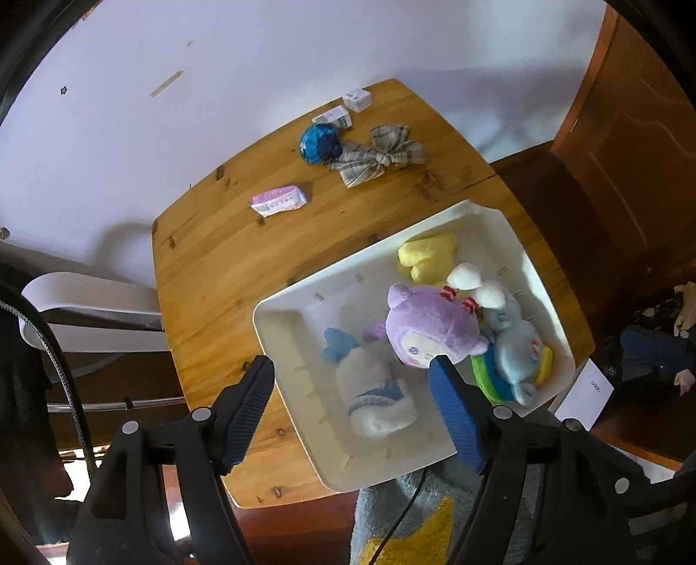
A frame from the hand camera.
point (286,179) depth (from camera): 384 millimetres
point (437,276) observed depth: 295 millimetres
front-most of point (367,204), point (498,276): point (498,276)
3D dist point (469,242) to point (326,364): 243 millimetres
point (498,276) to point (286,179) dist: 337 millimetres
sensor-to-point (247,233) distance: 370 millimetres
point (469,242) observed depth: 320 millimetres
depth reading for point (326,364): 330 millimetres
